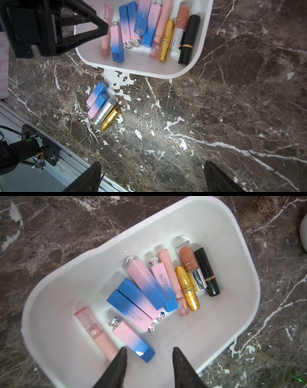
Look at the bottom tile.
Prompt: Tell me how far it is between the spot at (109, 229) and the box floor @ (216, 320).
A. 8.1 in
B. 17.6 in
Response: A

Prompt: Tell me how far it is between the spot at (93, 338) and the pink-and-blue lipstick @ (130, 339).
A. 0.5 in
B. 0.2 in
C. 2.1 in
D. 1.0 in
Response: C

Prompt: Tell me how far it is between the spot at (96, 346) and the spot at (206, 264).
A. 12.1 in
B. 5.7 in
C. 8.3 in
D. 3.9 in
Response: C

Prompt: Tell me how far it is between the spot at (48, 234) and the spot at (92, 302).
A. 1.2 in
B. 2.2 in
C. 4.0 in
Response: C

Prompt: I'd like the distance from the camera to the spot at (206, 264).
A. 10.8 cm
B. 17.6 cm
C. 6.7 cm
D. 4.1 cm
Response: B

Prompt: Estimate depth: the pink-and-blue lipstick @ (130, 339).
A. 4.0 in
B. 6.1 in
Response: B

